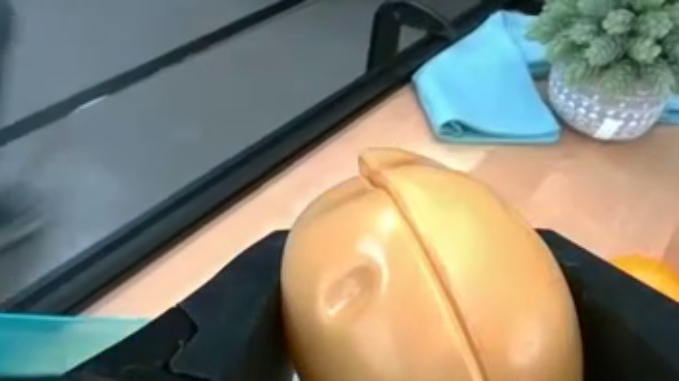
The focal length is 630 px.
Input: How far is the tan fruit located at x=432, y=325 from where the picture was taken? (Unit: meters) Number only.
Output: 0.071
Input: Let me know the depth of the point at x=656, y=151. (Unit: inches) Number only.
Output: 19.6
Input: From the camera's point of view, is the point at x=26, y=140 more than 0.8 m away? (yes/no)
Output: Yes.
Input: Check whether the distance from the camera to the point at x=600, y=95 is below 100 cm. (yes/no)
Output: Yes.
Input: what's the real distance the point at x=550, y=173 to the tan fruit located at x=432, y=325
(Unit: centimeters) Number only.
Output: 42.4
